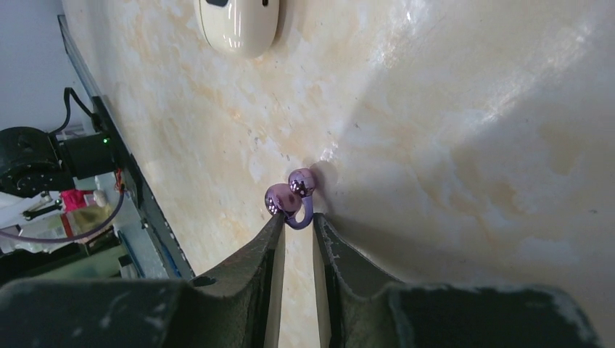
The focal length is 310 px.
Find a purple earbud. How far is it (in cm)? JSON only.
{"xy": [285, 196], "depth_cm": 14.2}
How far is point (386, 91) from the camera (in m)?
0.103
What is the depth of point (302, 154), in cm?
14.8
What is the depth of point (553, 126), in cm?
7.2
